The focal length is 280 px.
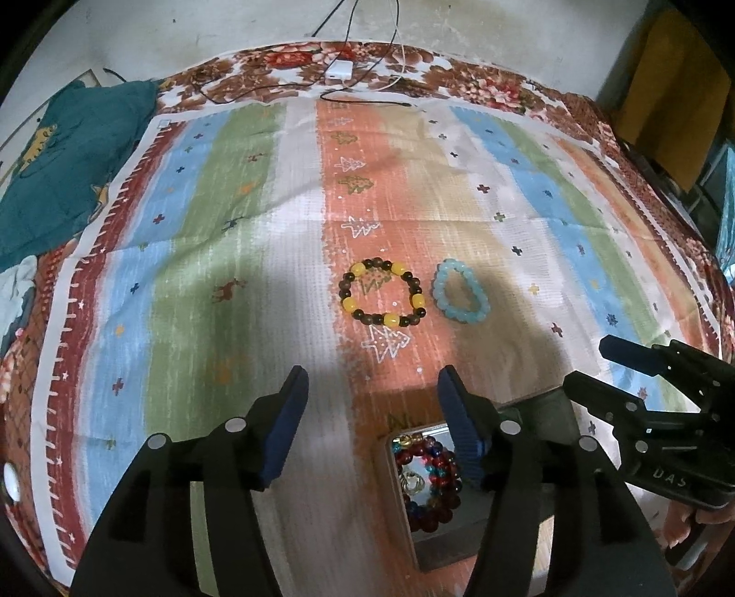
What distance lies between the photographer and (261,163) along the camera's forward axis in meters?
0.350

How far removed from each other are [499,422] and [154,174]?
0.540m

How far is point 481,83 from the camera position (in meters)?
0.629

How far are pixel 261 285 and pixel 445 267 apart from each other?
0.614 feet

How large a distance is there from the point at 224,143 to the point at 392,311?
403 mm

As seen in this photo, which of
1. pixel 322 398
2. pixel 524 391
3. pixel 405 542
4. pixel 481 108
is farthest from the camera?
pixel 481 108

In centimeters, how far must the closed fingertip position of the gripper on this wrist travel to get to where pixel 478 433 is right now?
6.4

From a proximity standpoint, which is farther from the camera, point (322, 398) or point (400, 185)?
point (400, 185)

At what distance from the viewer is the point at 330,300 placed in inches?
10.06

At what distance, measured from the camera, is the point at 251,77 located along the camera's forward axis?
1.675 ft

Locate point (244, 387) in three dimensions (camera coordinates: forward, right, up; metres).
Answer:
(0.203, -0.103, -0.067)

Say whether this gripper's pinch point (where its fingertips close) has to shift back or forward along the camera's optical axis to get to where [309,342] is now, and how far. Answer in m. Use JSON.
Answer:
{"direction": "forward", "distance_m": 0.100}

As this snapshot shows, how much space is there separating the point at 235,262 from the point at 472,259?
0.836 feet

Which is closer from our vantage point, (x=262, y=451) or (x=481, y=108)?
(x=262, y=451)

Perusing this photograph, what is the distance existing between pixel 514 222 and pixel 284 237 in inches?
11.67

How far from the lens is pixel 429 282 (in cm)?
27.9

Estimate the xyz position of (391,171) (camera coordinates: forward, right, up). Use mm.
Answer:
(360, 26, 183)

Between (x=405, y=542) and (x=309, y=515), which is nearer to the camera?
(x=405, y=542)

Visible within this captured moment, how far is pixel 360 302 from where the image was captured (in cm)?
25.8

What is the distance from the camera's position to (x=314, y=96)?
487mm

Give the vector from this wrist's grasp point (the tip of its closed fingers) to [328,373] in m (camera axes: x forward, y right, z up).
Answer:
(0.089, -0.035, -0.021)

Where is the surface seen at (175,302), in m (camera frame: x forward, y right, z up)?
(0.231, -0.195, 0.001)

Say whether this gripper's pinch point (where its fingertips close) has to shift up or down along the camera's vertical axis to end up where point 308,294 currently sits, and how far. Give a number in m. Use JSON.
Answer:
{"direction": "up", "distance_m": 0.043}

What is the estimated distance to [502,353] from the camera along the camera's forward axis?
24.7cm

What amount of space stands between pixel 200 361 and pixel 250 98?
0.601 meters

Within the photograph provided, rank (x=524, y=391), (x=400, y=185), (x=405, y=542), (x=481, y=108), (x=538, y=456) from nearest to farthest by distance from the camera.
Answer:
(x=538, y=456) → (x=405, y=542) → (x=524, y=391) → (x=400, y=185) → (x=481, y=108)

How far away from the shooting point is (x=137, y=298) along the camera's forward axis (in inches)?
8.85
